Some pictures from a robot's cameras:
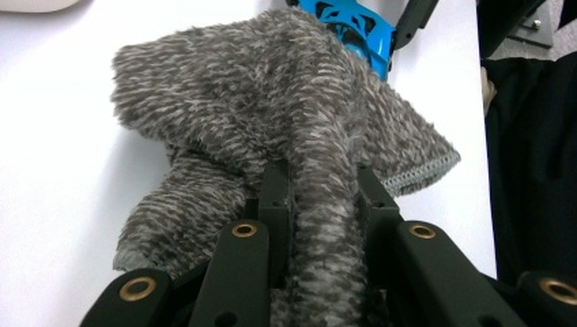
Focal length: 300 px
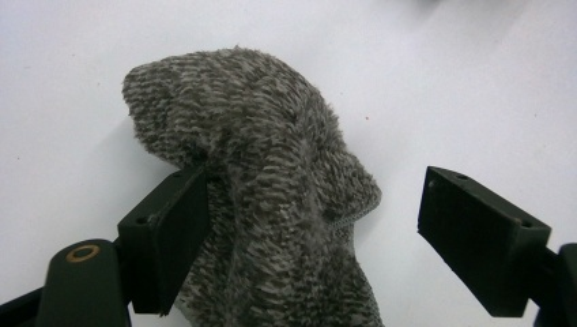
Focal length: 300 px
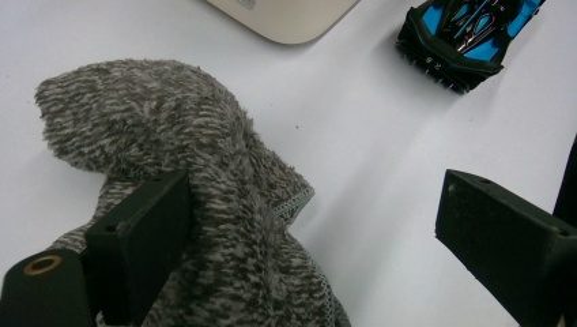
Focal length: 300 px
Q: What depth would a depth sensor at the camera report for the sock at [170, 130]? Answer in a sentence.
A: The camera's distance to the sock at [170, 130] comes out to 4.1 inches.
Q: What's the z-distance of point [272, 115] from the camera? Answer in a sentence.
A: Seen from the camera, point [272, 115] lies at a depth of 7.5 inches.
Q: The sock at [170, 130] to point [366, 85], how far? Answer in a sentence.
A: distance from the sock at [170, 130] to point [366, 85] is roughly 5.8 inches
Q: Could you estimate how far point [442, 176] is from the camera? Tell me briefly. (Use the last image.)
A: The z-distance from the camera to point [442, 176] is 7.3 inches.
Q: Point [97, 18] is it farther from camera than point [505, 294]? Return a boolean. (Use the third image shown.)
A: true
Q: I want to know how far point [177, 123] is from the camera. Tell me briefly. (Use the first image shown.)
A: The range from the camera to point [177, 123] is 4.1 inches.
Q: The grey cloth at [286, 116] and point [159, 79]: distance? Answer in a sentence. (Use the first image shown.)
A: The actual distance between the grey cloth at [286, 116] and point [159, 79] is close to 2.2 inches.
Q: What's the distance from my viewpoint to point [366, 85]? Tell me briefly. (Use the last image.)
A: The depth of point [366, 85] is 8.1 inches.
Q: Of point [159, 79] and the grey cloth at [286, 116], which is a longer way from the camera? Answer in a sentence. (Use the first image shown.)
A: Of point [159, 79] and the grey cloth at [286, 116], the one sitting further away is point [159, 79].
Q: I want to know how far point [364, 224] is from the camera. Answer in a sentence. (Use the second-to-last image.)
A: Relative to the camera, point [364, 224] sits at a depth of 6.8 inches.
